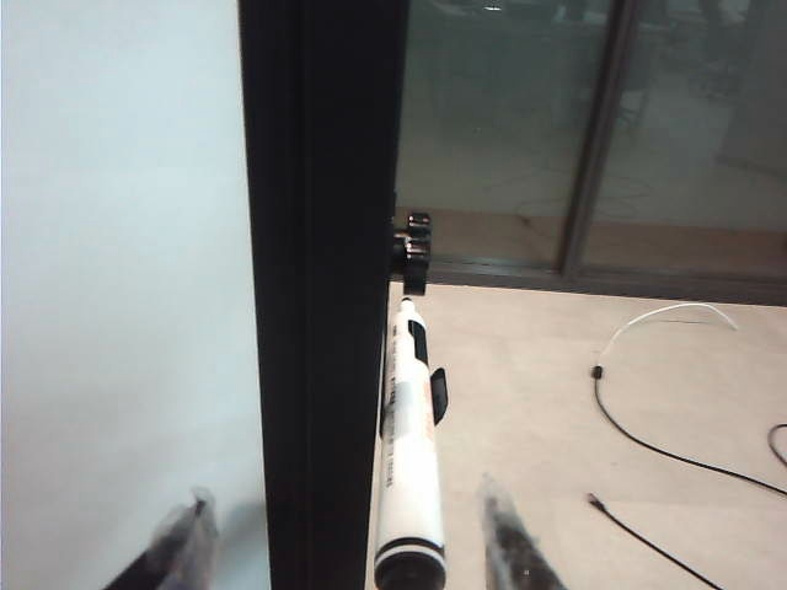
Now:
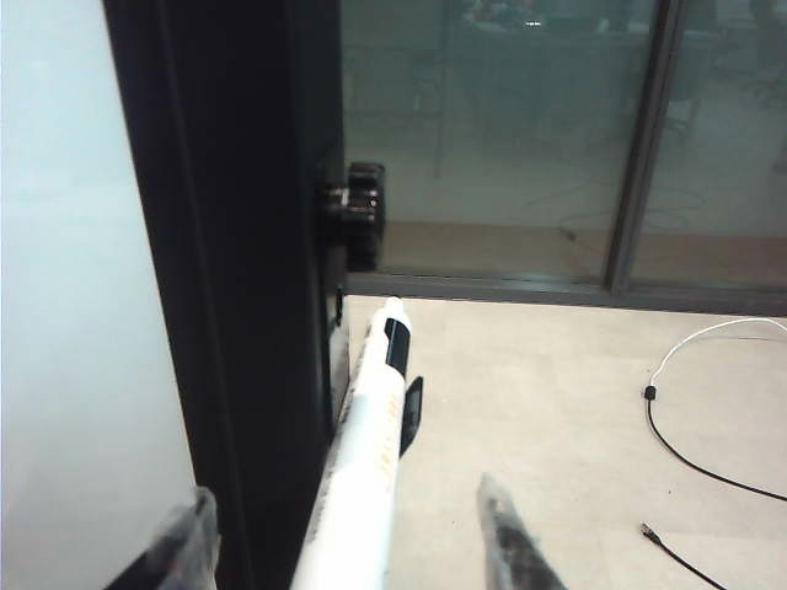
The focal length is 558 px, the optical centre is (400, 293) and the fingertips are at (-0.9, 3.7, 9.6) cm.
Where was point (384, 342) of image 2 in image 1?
[410, 340]
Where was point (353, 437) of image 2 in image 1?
[405, 414]
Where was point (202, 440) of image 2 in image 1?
[278, 414]
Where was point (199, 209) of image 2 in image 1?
[309, 253]
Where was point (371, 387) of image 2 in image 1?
[408, 376]
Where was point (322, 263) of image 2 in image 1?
[387, 291]
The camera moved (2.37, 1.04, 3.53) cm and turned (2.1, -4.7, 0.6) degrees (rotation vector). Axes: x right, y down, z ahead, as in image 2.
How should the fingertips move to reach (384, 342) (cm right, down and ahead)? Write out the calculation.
Same point in image 1: (410, 340)
Lens distortion: small
With the camera's turn undone = (410, 340) rotated by (-2.1, 4.7, -0.6) degrees = (457, 361)
Disparity in x = 457 - 384 = 73 px
Pixels from centre = 457 - 400 = 57 px
Depth = (focal length * move right - pixels from centre * move ahead) / disparity = (558 * 2.37 - 57 * 3.53) / 73 = (1322.46 - 201.21) / 73 = 1121.25 / 73 = 15.4 cm
Right of the camera = (x - centre x) * depth / focal length = (384 - 400) * 15.4 / 558 = -0.4 cm
Down from the camera = (y - centre y) * depth / focal length = (342 - 293) * 15.4 / 558 = 1.4 cm
From the fingertips = (right, down, depth) - fingertips = (-0.4, 1.4, 15.4) - (-0.9, 3.7, 9.6) = (0.5, -2.3, 5.8) cm
Between the fingers? no
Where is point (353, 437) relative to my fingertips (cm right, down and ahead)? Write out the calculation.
Same point in image 1: (405, 414)
Lens distortion: small
With the camera's turn undone = (405, 414) rotated by (-2.1, 4.7, -0.6) degrees = (453, 436)
Disparity in x = 453 - 353 = 100 px
Pixels from centre = 453 - 400 = 53 px
Depth = (focal length * move right - pixels from centre * move ahead) / disparity = (558 * 2.37 - 53 * 3.53) / 100 = (1322.46 - 187.09) / 100 = 1135.37 / 100 = 11.4 cm
Right of the camera = (x - centre x) * depth / focal length = (353 - 400) * 11.4 / 558 = -1.0 cm
Down from the camera = (y - centre y) * depth / focal length = (437 - 293) * 11.4 / 558 = 2.9 cm
From the fingertips = (right, down, depth) - fingertips = (-1.0, 2.9, 11.4) - (-0.9, 3.7, 9.6) = (-0.1, -0.8, 1.8) cm
Between the fingers? no
